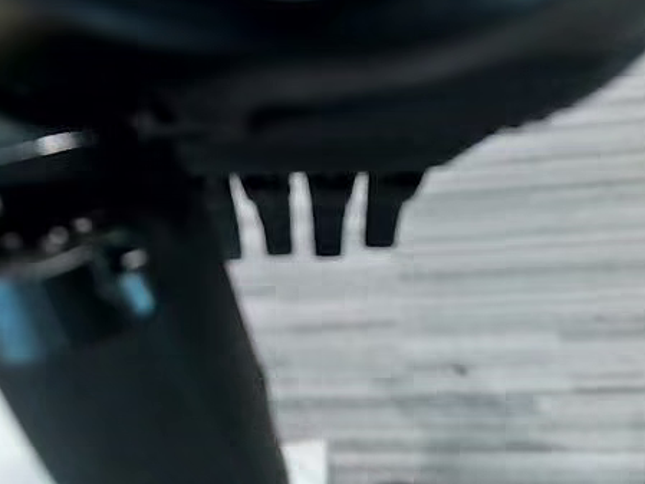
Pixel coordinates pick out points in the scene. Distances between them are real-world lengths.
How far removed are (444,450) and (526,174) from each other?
40.8cm

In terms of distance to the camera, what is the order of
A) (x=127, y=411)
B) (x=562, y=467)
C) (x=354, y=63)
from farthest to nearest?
(x=562, y=467)
(x=127, y=411)
(x=354, y=63)

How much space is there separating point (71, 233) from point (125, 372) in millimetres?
26

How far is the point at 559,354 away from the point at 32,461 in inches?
21.61

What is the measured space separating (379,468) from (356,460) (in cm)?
2.9

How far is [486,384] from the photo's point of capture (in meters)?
0.54

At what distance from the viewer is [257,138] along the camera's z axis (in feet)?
0.23

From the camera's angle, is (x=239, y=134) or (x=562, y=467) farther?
(x=562, y=467)

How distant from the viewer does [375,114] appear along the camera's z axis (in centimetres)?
6.5

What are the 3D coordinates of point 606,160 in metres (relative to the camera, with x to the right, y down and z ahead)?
(0.416, -0.119, 0.641)

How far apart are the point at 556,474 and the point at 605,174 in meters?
0.41

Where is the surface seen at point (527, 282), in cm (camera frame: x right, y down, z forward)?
(27.6, 5.4, 58.2)

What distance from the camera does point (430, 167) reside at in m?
0.08

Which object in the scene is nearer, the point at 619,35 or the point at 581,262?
the point at 619,35

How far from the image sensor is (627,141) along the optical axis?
0.65m

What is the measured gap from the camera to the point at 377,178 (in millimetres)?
114

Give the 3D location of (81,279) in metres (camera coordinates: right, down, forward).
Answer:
(-0.038, 0.006, 0.069)

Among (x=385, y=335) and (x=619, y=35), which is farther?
(x=385, y=335)

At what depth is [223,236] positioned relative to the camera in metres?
0.12

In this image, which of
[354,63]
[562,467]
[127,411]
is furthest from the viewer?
[562,467]

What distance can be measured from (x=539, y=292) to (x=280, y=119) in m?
0.59

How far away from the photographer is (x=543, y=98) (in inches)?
2.56

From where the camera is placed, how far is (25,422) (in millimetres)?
76
